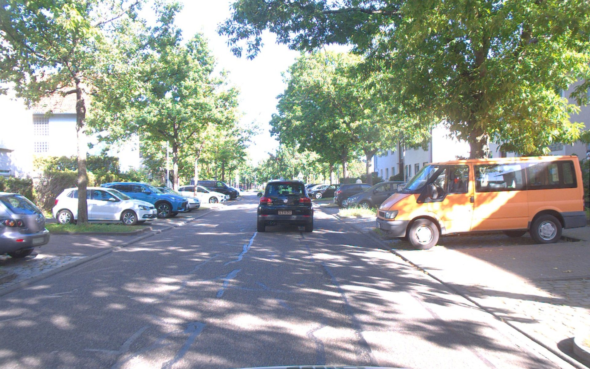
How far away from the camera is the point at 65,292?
7.58 metres

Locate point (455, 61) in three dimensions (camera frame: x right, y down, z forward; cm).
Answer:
(425, -312, 1355)

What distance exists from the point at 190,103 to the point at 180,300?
27.0 m

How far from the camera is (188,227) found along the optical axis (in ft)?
63.8

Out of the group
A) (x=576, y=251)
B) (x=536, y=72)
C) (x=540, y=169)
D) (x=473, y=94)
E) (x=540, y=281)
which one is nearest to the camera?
(x=540, y=281)

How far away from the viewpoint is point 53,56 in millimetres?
16385

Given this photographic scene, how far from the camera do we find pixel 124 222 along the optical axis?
19.5 m

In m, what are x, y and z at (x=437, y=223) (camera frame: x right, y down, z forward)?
(3.36, 0.97, 12.07)

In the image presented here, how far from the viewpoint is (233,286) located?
24.4 ft

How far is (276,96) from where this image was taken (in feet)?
149

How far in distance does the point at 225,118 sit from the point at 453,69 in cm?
1702

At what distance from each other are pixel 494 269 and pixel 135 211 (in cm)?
1462

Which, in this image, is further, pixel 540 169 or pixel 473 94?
pixel 473 94

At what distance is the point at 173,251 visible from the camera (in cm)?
1205

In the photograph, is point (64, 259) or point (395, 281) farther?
point (64, 259)

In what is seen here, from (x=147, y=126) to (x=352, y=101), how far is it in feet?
43.8

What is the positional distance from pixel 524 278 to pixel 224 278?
4.79 m

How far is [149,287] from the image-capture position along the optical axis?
7707 millimetres

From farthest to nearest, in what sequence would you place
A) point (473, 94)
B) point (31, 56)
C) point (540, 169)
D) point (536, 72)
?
point (31, 56)
point (473, 94)
point (540, 169)
point (536, 72)

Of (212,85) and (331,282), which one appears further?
(212,85)

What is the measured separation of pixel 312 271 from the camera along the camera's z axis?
28.9 feet

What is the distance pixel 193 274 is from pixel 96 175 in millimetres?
21947

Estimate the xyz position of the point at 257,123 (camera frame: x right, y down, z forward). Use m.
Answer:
(-5.38, -7.05, 63.43)
